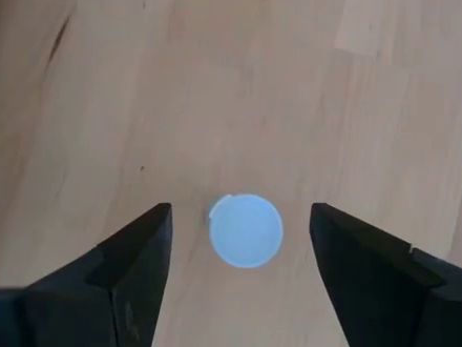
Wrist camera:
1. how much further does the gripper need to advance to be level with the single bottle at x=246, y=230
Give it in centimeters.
approximately 0.7 cm
